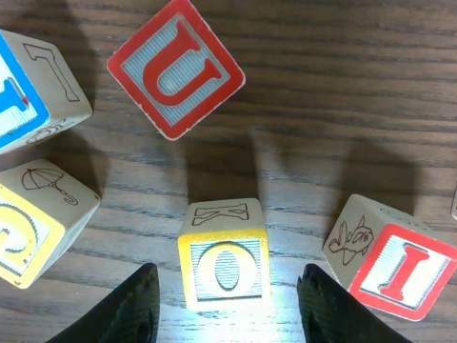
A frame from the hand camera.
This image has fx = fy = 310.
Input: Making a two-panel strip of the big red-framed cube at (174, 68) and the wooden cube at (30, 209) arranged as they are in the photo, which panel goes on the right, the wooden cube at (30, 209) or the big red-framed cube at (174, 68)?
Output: the big red-framed cube
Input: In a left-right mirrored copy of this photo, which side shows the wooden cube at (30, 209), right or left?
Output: right
